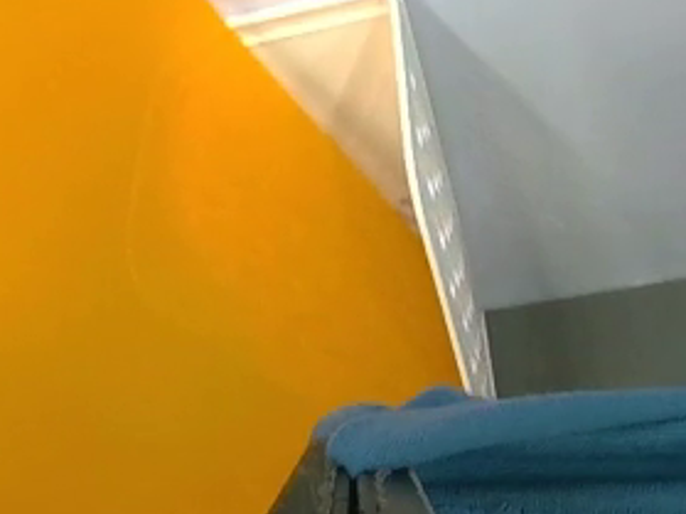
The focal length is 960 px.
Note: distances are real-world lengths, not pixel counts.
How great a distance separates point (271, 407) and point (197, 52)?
0.118 meters

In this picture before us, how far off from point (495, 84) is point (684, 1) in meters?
0.077

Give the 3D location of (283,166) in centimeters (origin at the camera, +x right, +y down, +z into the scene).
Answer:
(-2.1, -3.2, 34.9)

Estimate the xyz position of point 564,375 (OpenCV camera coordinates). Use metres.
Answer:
(0.126, 0.067, 0.541)

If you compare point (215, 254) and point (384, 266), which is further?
point (384, 266)

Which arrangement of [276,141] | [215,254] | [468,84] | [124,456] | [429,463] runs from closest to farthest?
[429,463]
[124,456]
[215,254]
[276,141]
[468,84]

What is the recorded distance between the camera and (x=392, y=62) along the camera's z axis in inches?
14.06

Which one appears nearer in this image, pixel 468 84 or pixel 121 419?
pixel 121 419

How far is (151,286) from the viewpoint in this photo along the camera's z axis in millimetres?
272

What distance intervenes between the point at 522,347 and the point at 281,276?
263 mm

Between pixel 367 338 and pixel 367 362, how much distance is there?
0.010 meters

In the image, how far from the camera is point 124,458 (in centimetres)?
24.5

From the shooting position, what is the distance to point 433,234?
32.7 centimetres

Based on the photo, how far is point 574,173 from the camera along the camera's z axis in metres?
0.452

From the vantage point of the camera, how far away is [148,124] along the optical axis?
0.290 meters

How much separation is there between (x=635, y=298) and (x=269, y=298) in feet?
0.991

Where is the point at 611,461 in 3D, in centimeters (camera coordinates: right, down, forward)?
(4.1, 3.2, 14.6)

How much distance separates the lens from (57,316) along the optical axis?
239 millimetres

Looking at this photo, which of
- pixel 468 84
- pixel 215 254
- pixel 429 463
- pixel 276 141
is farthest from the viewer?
pixel 468 84

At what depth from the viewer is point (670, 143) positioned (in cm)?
43.7

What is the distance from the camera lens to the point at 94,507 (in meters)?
0.233

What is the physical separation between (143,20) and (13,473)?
14.7cm
